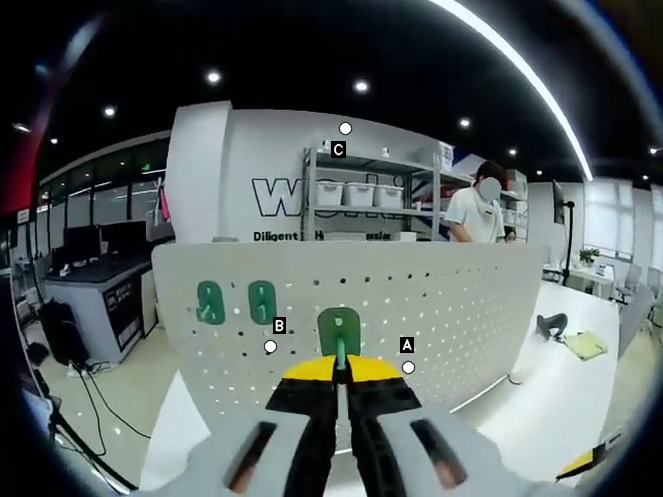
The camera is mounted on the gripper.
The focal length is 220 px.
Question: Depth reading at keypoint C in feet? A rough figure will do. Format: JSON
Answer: {"result_ft": 8}

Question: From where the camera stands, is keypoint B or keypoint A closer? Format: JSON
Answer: {"result": "keypoint B"}

